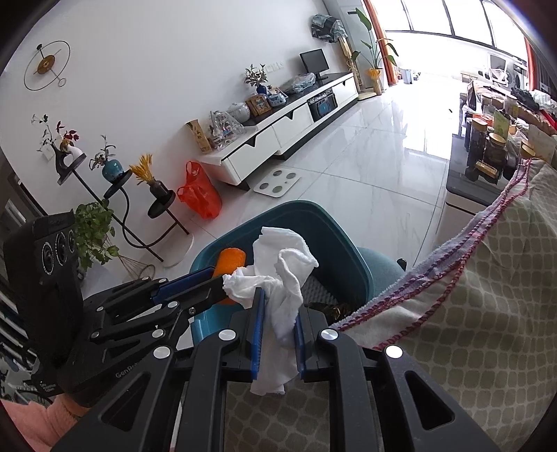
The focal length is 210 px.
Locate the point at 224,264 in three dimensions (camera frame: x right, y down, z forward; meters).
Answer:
(-0.040, 0.019, 0.163)

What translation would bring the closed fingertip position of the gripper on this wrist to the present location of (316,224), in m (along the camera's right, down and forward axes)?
(0.051, -0.056, 0.134)

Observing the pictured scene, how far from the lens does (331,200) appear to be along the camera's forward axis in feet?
3.988

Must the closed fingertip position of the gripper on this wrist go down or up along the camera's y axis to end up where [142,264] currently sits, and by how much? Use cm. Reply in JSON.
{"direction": "down", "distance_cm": 15.7}

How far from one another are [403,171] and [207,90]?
1557 millimetres

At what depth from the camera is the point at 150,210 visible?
1305 mm

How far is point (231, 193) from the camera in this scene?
1.653 meters

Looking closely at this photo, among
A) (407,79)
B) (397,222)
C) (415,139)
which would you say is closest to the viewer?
(397,222)

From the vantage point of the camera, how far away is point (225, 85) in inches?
54.70

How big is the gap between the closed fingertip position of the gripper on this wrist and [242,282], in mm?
24

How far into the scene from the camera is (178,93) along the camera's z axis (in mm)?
1182

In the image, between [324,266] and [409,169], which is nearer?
[324,266]

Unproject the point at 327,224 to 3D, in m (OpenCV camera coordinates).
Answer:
(0.061, -0.018, 0.245)

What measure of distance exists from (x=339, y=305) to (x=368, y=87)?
3.127 m

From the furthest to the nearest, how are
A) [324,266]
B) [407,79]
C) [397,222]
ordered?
[407,79], [397,222], [324,266]

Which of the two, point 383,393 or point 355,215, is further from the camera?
point 355,215

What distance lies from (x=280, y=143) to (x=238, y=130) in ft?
1.157

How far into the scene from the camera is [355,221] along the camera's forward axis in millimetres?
1058

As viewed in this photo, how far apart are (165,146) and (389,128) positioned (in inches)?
73.76

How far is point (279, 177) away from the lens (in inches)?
60.63

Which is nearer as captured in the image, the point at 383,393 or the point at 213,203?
the point at 383,393

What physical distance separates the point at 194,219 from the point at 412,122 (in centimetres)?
218.5

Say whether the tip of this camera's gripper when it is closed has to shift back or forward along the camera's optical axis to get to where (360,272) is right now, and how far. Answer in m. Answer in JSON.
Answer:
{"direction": "forward", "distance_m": 0.066}

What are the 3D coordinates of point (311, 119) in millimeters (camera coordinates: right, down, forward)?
(326, -1085, 1692)

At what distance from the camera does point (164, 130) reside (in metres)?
1.252

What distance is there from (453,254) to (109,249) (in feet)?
4.944

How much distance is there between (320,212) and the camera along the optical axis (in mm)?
253
